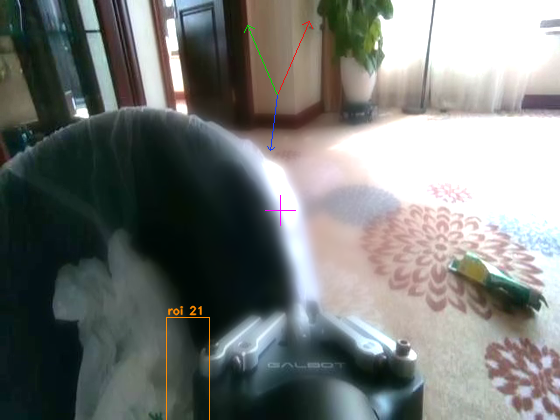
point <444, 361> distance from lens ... 691 mm
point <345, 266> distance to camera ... 1008 mm
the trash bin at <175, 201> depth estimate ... 210 mm
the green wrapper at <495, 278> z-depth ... 835 mm
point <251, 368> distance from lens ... 122 mm
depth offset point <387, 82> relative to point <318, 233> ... 1752 mm
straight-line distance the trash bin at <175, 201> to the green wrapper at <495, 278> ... 958 mm
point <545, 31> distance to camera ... 2344 mm
